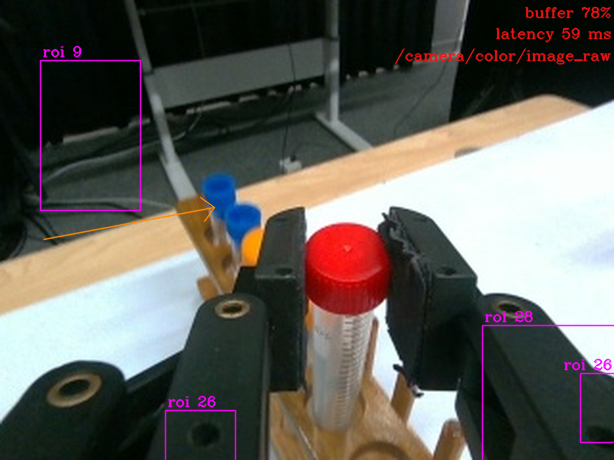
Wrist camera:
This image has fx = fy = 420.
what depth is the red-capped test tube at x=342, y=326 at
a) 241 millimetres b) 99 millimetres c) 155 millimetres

b

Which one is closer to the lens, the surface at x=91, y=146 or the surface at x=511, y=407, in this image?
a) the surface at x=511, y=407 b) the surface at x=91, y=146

a

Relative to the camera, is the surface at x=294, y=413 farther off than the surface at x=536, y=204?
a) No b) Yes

a

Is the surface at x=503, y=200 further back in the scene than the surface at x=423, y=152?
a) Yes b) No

b

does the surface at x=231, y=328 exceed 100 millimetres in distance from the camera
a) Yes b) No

b

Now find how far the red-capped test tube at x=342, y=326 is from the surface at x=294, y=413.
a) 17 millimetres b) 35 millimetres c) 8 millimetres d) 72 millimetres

d

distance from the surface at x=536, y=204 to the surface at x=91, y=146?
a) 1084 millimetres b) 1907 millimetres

b

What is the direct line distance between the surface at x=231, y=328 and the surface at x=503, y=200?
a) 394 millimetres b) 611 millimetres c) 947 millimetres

a

